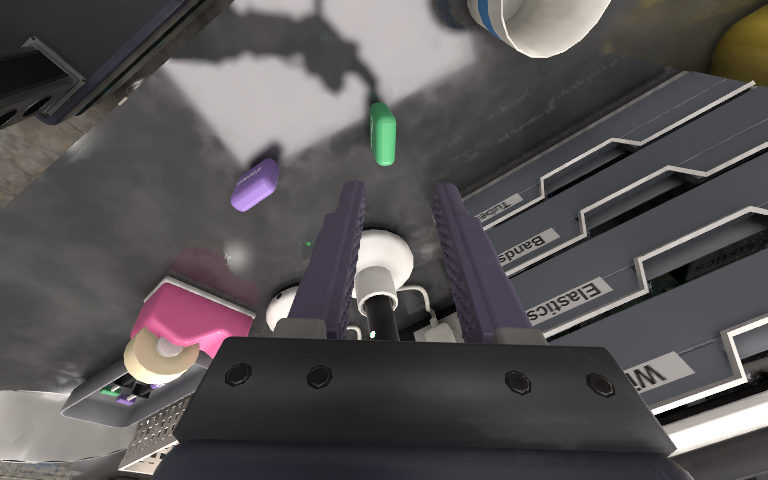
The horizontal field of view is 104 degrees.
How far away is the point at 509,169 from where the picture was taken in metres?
0.320

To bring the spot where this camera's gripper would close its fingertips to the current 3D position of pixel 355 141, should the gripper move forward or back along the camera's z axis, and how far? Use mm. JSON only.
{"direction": "forward", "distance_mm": 107}

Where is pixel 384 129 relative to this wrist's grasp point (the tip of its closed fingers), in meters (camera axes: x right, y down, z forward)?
(-0.008, -0.058, 0.059)

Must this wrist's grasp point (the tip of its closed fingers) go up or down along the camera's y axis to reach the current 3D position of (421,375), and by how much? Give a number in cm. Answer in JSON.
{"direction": "down", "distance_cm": 5.0}

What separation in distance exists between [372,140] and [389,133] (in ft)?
0.093

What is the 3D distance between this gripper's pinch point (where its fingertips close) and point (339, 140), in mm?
132

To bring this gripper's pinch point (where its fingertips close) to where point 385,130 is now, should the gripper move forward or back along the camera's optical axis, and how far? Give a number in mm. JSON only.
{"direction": "forward", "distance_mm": 60}

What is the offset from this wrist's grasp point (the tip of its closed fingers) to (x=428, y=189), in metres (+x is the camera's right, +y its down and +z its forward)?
(0.038, -0.029, 0.153)

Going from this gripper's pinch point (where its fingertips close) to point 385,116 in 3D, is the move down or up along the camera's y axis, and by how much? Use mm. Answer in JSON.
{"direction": "up", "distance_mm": 67}

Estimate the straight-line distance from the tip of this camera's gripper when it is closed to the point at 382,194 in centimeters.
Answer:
14.9

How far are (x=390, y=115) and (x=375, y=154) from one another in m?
0.032

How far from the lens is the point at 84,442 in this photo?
0.581 meters

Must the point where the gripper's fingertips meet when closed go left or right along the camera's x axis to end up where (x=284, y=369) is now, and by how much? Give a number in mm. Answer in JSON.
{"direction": "left", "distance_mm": 27}

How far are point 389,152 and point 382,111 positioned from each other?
3.1 cm

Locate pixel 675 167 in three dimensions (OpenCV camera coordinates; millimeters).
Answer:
(211, -52, 218)

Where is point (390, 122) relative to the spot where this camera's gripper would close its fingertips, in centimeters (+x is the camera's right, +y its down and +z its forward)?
(-0.4, -6.3, 5.7)

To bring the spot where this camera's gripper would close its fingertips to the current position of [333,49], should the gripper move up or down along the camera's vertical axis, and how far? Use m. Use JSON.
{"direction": "up", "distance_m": 0.119}

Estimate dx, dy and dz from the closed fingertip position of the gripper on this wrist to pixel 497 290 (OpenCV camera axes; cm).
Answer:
(2.6, 3.9, -7.5)

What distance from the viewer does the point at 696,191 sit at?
20.5 cm

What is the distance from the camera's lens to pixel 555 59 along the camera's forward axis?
258 mm
